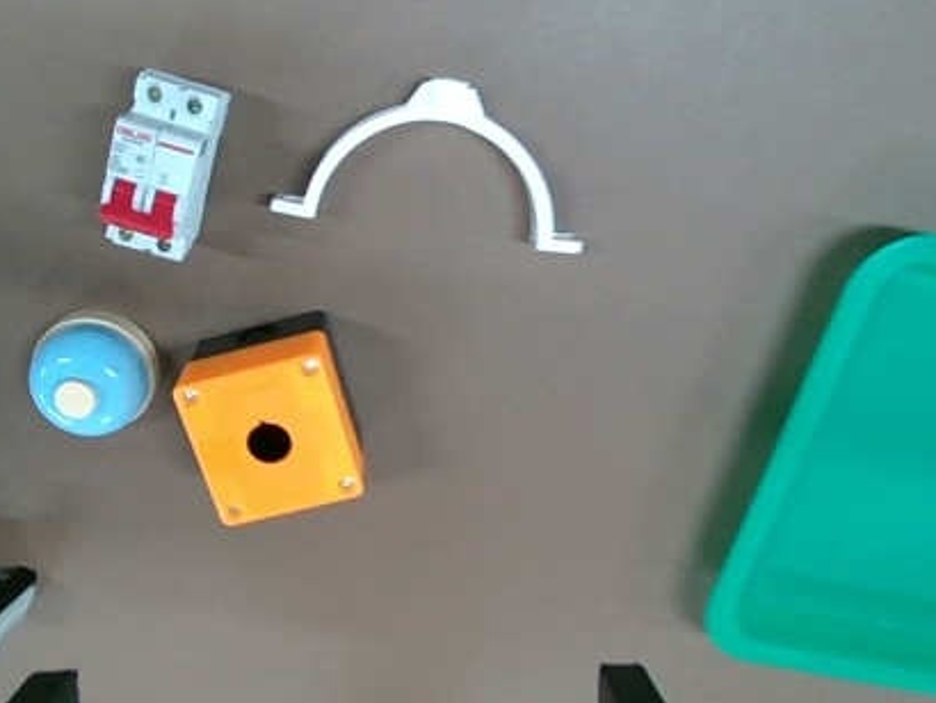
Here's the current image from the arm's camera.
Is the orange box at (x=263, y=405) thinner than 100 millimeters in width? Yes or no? yes
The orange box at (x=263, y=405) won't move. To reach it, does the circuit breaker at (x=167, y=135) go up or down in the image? down
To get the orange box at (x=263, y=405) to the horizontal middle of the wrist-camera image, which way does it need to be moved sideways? right
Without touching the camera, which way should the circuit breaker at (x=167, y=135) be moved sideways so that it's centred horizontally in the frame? right
